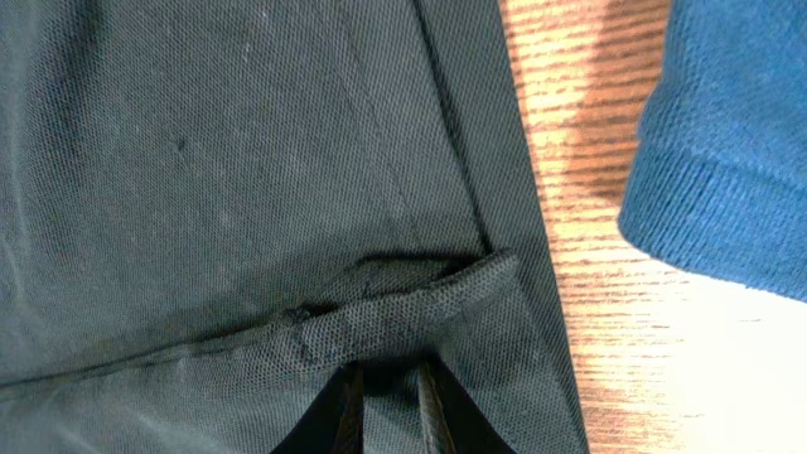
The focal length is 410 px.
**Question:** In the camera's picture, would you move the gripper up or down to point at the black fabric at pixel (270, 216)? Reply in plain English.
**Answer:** In this camera frame, the fingers aim at the black fabric at pixel (270, 216) once they move up.

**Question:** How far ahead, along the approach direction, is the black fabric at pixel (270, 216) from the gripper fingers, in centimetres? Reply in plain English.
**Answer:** For the fingertips to be even with the black fabric at pixel (270, 216), the arm must advance 2.4 cm.

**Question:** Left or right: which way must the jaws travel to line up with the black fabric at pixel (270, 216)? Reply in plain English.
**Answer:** The lateral correction needed for the black fabric at pixel (270, 216) is to the left.

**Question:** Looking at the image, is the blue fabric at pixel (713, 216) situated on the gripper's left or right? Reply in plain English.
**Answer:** Compared with the jaws, the blue fabric at pixel (713, 216) is off to the right.

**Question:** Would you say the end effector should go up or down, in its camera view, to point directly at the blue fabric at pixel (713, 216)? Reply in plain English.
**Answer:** Pointing the TCP at the blue fabric at pixel (713, 216) means moving it in the image up.

